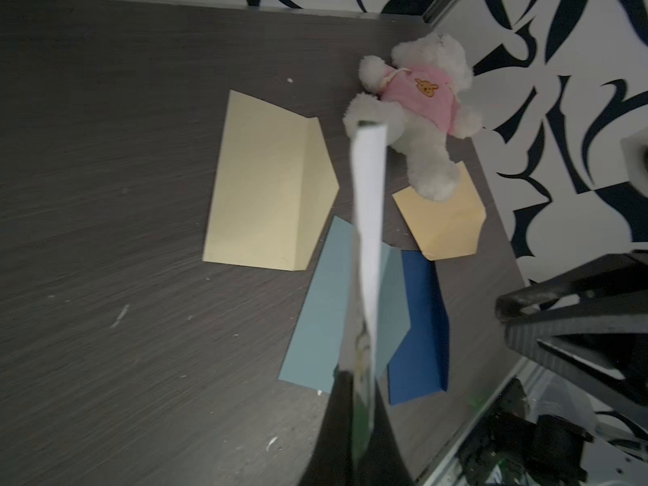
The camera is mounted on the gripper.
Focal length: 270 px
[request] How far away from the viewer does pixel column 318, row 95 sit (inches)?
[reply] 17.1 inches
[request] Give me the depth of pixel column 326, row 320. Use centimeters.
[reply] 38.1 centimeters
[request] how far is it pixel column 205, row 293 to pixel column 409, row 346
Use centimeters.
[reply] 30.9 centimeters
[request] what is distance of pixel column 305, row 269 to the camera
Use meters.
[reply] 0.381 meters
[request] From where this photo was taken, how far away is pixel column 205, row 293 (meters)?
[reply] 0.330 meters
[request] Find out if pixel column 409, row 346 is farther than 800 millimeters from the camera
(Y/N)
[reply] N
